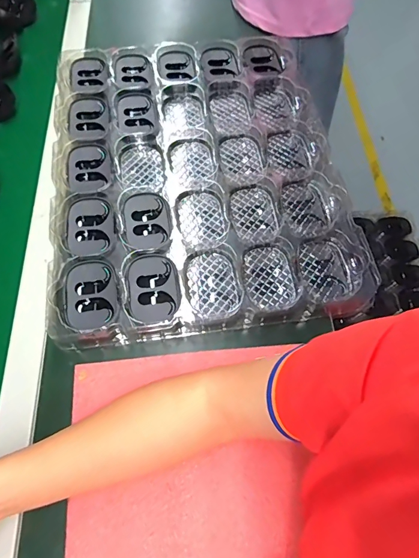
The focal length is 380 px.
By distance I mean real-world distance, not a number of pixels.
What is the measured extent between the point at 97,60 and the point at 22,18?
0.239m

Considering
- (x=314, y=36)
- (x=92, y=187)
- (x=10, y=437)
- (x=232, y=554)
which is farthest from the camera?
(x=314, y=36)

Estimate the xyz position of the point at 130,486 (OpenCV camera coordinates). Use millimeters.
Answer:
(-79, 208, 379)

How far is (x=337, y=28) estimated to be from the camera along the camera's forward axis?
69.9cm

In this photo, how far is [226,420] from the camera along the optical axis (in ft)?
1.104

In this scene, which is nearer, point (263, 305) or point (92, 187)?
point (263, 305)

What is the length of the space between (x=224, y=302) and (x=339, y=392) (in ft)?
0.754

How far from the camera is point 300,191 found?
530 mm

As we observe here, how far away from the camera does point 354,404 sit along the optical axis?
0.240 meters

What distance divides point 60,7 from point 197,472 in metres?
0.959

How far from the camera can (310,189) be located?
0.531 m

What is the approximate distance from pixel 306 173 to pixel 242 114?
145 mm

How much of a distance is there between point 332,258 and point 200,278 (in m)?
0.173

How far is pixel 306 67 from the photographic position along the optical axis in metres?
0.755

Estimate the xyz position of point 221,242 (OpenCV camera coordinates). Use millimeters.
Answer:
(16, -47, 493)

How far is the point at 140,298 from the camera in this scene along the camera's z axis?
0.443 m

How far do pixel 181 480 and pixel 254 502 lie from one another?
0.248 ft

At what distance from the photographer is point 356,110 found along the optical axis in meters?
1.567

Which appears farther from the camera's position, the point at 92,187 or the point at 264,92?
the point at 264,92

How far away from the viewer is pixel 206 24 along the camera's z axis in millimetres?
722

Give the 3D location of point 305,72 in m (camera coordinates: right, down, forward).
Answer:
(0.195, -0.418, 0.765)

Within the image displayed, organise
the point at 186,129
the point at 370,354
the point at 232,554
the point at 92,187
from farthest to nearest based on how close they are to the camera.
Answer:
the point at 186,129 > the point at 92,187 > the point at 232,554 > the point at 370,354

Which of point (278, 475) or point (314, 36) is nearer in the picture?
point (278, 475)
